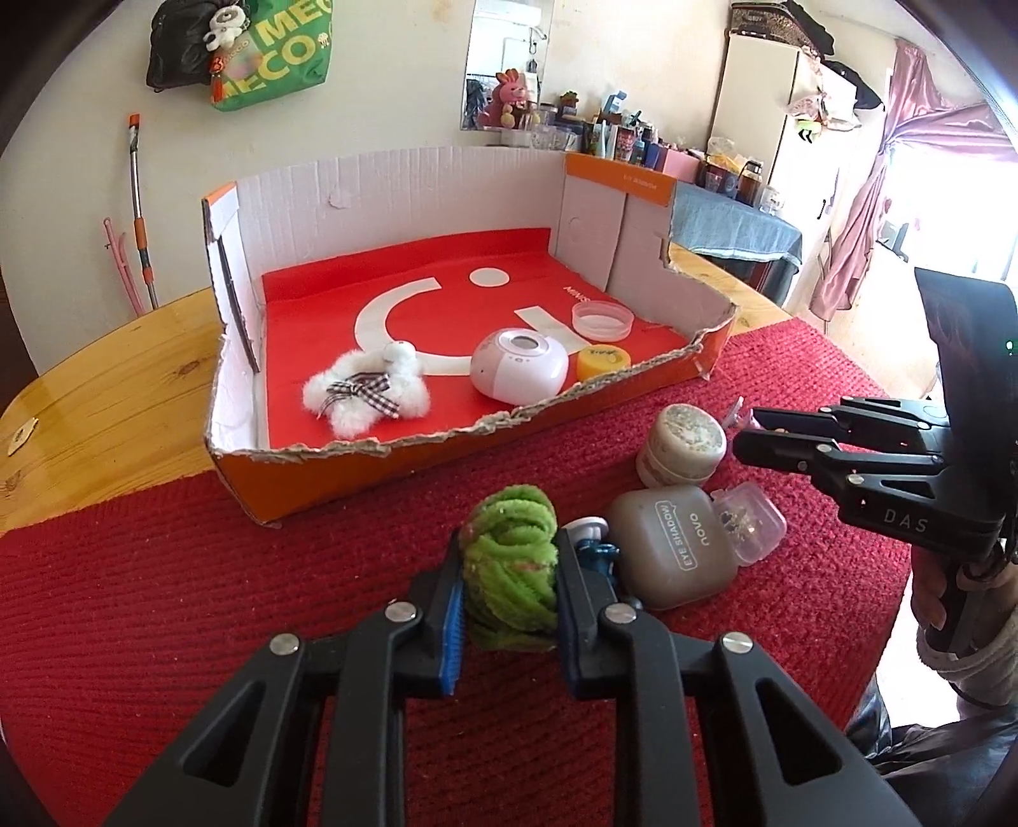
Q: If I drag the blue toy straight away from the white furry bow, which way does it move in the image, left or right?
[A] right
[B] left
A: [A]
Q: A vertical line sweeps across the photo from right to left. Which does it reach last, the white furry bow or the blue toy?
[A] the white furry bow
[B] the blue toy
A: [A]
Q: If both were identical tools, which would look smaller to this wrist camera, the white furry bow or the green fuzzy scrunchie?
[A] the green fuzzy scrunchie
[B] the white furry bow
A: [B]
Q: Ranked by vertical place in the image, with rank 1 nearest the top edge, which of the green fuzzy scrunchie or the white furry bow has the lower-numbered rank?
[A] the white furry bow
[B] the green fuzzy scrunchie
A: [A]
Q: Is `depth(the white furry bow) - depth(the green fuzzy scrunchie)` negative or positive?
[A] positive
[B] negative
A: [A]
